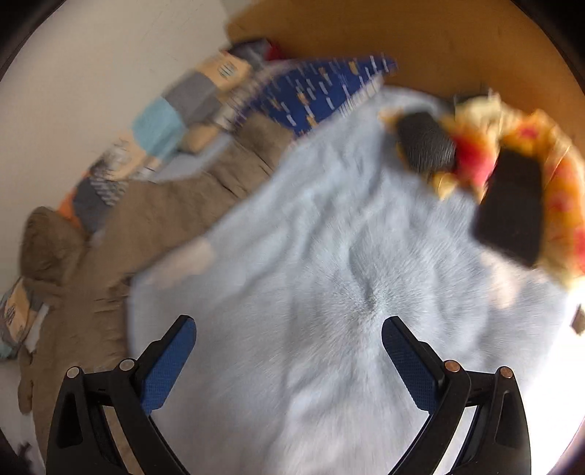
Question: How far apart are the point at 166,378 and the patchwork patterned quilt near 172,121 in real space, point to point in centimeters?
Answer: 56.2

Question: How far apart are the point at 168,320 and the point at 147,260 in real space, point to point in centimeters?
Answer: 8.4

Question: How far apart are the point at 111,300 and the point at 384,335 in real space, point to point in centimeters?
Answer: 31.6

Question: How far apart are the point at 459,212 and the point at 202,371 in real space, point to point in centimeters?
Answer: 28.6

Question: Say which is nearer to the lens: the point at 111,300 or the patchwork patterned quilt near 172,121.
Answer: point at 111,300

